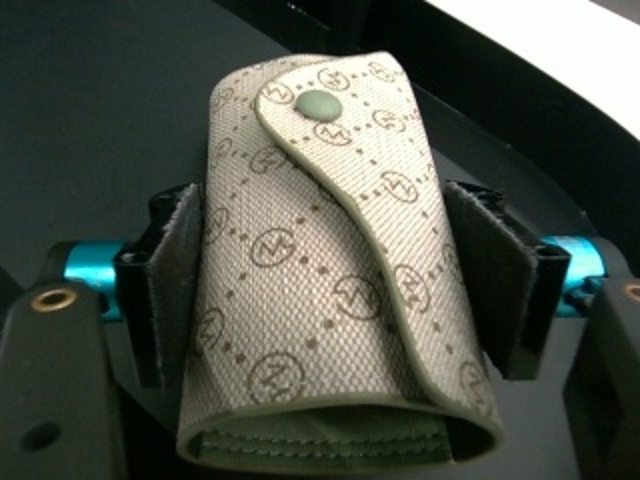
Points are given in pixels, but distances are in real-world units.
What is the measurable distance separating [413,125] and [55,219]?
0.333ft

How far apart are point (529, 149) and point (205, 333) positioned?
129mm

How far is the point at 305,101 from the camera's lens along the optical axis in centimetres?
9.3

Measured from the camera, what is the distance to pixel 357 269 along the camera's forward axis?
77 mm

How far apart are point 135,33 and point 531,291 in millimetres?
159

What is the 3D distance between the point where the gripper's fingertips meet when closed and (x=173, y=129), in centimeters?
7.1

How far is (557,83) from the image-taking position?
138 millimetres

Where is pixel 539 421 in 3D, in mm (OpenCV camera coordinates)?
(58, 48, 119)

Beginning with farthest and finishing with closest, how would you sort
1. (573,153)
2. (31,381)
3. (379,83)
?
(573,153)
(379,83)
(31,381)

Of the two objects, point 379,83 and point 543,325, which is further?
point 379,83

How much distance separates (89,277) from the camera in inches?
2.83

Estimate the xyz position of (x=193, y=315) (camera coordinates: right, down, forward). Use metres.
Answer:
(-0.025, 0.015, 0.084)

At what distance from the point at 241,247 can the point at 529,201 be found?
0.108 m

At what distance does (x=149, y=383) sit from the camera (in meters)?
0.074

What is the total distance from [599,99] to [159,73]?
180 millimetres

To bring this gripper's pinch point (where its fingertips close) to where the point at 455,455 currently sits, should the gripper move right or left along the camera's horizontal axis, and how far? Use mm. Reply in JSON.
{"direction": "right", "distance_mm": 26}

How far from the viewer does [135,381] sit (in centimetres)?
9.5

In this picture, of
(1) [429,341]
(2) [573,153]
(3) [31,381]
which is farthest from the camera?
(2) [573,153]

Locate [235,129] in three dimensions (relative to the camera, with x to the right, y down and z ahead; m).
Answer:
(-0.020, -0.025, 0.098)

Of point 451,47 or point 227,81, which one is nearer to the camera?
point 227,81

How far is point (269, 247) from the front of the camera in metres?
0.081

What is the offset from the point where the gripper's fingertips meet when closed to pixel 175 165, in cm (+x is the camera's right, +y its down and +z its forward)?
(-4.6, -3.0, 2.2)

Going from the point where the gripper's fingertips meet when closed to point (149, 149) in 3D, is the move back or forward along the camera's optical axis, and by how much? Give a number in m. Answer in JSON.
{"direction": "forward", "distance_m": 0.023}

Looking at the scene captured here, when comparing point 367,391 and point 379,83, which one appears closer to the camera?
point 367,391

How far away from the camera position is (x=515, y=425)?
0.387 ft

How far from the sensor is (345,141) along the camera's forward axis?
0.295 ft

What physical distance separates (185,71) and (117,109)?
29 millimetres
